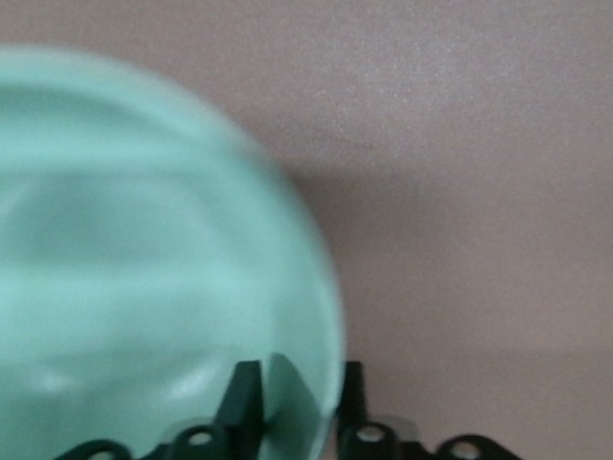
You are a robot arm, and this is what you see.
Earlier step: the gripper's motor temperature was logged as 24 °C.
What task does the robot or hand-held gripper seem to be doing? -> It seems to be grasping a rounded dish by its edge, to pick it up or put it down.
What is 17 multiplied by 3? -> 51
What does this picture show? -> A close-up, slightly blurry view of a shiny mint-green bowl-like object with its rim between two black gripper fingers, over a plain brownish surface.
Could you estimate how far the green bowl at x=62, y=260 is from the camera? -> Roughly 6.4 in
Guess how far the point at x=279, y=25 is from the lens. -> Roughly 6.3 in
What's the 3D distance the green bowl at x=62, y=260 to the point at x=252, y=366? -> Roughly 2.5 in
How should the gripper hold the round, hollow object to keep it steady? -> Pinch its rim firmly but gently
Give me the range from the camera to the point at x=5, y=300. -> Roughly 6.4 in
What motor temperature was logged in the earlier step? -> 24 °C
